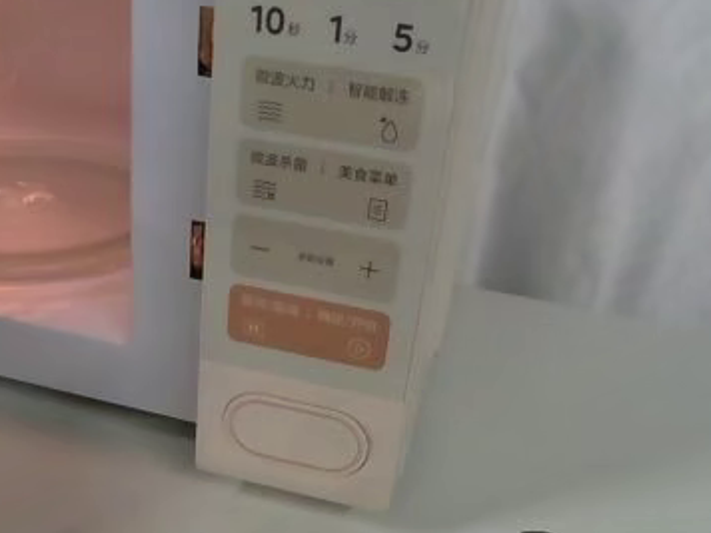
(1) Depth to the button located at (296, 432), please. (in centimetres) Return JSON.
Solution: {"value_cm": 30.3}
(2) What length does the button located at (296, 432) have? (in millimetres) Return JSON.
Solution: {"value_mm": 58}
